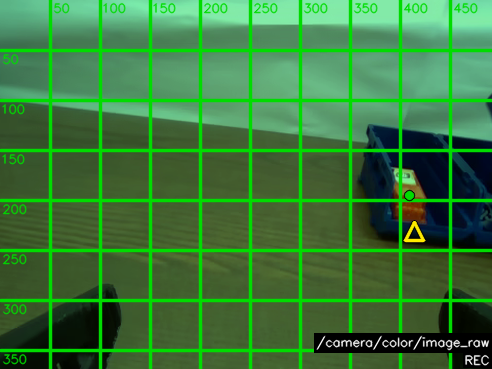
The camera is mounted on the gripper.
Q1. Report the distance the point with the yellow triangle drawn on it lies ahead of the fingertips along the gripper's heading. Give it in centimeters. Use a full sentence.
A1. The approach-axis offset between the TCP and the point with the yellow triangle drawn on it is 24.7 centimetres.

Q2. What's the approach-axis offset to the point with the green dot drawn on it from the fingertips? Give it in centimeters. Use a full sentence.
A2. In the gripper's forward direction, the gap from the tips to the point with the green dot drawn on it measures 28.7 centimetres.

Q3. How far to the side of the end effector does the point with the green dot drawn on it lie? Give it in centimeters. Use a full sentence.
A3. Measured sideways from the fingers, the position of the point with the green dot drawn on it is 14.4 centimetres to the right.

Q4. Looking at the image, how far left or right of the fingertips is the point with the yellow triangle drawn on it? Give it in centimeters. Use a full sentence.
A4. I need to move sideways to line up with the point with the yellow triangle drawn on it, and the move is 14.2 centimetres to the right.

